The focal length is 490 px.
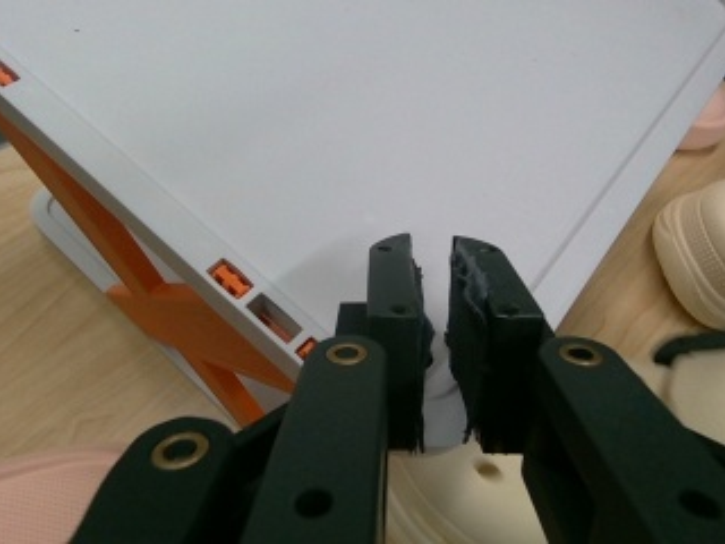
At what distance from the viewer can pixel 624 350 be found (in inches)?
12.12

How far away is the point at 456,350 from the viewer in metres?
0.091

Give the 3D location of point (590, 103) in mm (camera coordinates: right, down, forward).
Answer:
(74, -55, 157)

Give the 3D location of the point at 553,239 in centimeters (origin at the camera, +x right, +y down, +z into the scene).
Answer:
(4.7, -0.8, 11.8)

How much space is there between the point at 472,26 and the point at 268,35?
0.071 meters

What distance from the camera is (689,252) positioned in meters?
0.307

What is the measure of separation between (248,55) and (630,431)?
125mm

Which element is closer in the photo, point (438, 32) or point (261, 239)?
point (261, 239)

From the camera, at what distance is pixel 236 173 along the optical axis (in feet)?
0.353

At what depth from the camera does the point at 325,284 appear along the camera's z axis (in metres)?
0.099

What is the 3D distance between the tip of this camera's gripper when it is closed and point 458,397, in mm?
30

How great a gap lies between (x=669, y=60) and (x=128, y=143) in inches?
7.25

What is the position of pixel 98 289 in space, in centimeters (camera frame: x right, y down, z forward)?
(-14.9, 1.0, 28.3)

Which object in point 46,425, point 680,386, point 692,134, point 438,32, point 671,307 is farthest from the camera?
point 692,134

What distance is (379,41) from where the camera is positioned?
150 mm

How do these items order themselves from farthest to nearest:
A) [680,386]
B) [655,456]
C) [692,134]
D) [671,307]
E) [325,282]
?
[692,134], [671,307], [680,386], [325,282], [655,456]

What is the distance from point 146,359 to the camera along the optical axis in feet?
0.877

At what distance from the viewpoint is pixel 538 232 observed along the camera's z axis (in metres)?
0.118

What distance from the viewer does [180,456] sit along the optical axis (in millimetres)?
61

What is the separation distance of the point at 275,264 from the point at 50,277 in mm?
242

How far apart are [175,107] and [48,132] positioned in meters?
0.026

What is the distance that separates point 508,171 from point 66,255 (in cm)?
25.4

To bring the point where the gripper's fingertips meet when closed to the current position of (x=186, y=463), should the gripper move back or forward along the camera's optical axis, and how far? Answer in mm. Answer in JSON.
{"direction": "back", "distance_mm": 54}

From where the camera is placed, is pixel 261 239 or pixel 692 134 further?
pixel 692 134

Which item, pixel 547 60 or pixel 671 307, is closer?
pixel 547 60

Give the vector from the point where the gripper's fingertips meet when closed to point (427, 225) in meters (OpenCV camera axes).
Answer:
(0.000, -0.013, 0.001)

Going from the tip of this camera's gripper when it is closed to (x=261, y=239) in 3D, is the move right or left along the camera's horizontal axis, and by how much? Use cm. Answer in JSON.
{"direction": "left", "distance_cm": 3.5}
